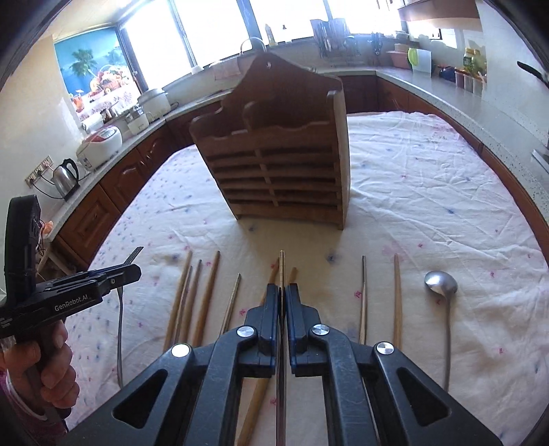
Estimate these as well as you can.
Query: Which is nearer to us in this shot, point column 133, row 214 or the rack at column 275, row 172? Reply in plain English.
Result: Checking point column 133, row 214 against the rack at column 275, row 172, the one with less depth is the rack at column 275, row 172.
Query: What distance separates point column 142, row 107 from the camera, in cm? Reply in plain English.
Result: The estimated depth of point column 142, row 107 from the camera is 128.3 cm.
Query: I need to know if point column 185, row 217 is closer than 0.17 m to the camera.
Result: no
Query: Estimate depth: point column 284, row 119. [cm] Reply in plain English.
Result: Looking through the camera, point column 284, row 119 is about 19.3 cm away.
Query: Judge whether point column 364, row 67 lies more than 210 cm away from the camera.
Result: no
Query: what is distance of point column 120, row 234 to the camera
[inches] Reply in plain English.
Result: The camera sees point column 120, row 234 at a depth of 13.5 in.
